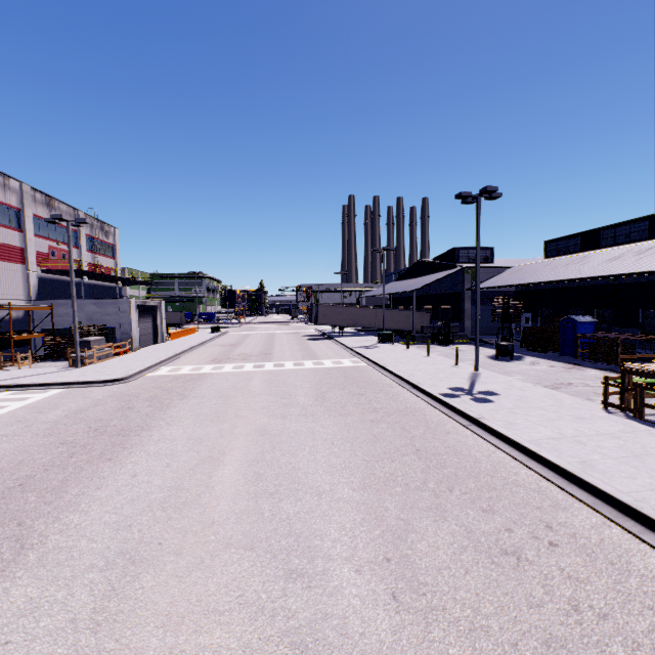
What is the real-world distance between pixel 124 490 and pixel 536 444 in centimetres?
1043

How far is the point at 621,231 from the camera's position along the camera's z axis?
92.8 feet

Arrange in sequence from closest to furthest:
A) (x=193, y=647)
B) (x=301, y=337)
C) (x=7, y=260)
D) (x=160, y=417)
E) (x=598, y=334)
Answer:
(x=193, y=647) < (x=160, y=417) < (x=598, y=334) < (x=7, y=260) < (x=301, y=337)

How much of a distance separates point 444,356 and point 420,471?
18.2 m

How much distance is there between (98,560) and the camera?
5.42 m

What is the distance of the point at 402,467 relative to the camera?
8.34 m

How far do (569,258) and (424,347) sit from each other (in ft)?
48.7

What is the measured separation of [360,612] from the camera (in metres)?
4.41

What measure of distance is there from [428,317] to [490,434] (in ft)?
116

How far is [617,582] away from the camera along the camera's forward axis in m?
4.79

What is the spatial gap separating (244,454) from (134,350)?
85.8 ft

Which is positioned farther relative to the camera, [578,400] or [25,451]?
[578,400]

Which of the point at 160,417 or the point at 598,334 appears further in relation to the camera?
the point at 598,334

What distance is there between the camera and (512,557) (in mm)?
5312

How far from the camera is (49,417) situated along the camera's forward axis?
1285 cm

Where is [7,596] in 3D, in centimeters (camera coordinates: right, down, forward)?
(-465, 391, 477)

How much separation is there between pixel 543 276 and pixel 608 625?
27548mm

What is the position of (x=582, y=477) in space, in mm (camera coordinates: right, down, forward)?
(5567, 3269, 7141)

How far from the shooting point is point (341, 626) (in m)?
4.21

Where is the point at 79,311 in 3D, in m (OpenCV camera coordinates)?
(-22.20, -1.42, 29.30)

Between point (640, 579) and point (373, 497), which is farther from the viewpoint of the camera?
point (373, 497)

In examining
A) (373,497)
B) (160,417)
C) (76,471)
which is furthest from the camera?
(160,417)

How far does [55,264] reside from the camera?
30062 millimetres
